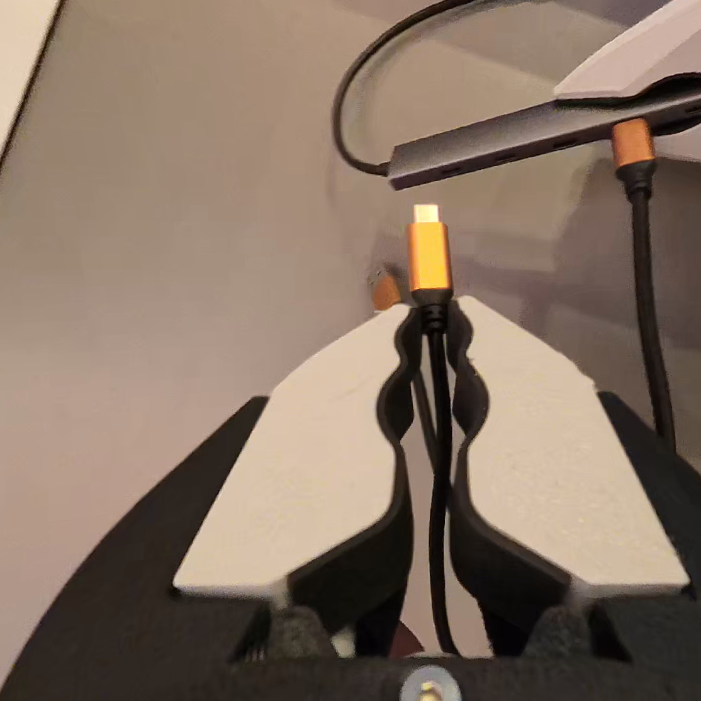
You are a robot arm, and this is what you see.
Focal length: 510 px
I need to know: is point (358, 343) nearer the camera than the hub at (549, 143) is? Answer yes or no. Yes
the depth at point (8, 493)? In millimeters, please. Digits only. 268
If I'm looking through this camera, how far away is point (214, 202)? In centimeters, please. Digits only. 25.4
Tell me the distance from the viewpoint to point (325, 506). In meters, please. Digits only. 0.074
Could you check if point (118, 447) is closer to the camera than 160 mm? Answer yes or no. No
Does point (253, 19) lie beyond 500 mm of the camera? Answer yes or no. No
